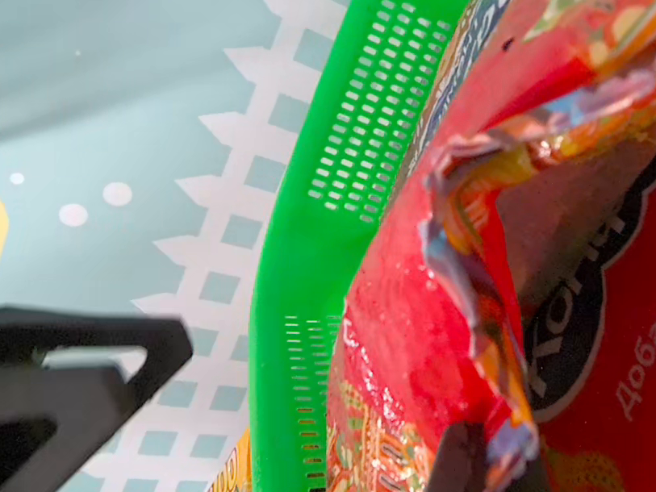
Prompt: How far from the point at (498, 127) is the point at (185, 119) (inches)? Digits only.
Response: 18.6

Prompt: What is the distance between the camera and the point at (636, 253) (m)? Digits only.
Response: 0.118

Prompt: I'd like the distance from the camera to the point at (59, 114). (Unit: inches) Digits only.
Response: 20.0

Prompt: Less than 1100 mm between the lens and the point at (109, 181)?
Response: yes

